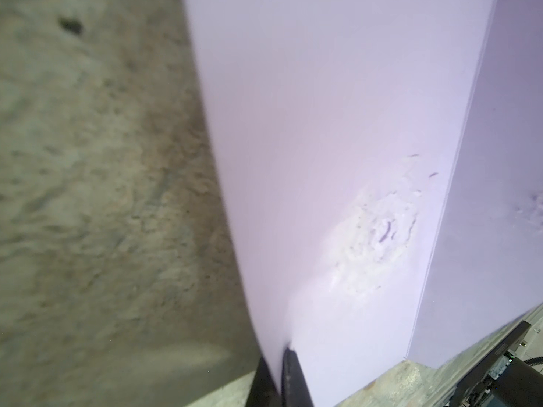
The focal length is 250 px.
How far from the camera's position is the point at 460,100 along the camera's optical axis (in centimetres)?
8.8

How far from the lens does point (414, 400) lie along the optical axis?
227mm

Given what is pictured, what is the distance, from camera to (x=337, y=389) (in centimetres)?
13.2

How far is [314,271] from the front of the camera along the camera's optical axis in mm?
86

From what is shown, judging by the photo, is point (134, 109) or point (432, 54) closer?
point (134, 109)

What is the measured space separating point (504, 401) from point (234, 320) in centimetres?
47.1

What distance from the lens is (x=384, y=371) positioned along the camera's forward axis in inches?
6.24

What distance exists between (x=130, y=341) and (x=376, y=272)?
0.295ft

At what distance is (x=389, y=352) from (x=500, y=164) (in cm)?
11.2

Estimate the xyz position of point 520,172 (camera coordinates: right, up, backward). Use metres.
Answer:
(0.103, 0.012, -0.102)

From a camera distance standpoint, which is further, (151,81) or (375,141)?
(375,141)

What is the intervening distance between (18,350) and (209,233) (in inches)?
1.75

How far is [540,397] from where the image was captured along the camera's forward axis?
0.308 meters

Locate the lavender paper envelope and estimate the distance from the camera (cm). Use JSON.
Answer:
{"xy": [312, 132], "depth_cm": 6.4}

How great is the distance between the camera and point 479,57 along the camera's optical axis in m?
0.084

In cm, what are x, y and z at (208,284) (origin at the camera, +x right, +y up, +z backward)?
(-1.8, -2.1, -6.7)

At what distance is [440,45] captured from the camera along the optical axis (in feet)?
0.244

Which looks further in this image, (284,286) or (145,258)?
(284,286)
